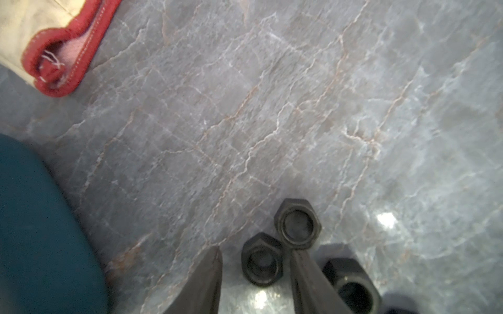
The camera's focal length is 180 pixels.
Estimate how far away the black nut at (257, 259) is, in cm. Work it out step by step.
Physical span ≈ 2.2 cm
Edges: (241, 259), (282, 259)
Apparent span = 282 - 241 = 41 px
Distance from the camera = focal length * physical span / apparent span = 180 * 2.2 / 41 = 9.7 cm
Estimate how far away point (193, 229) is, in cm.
10.4
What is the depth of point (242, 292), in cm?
10.2
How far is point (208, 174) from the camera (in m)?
0.103
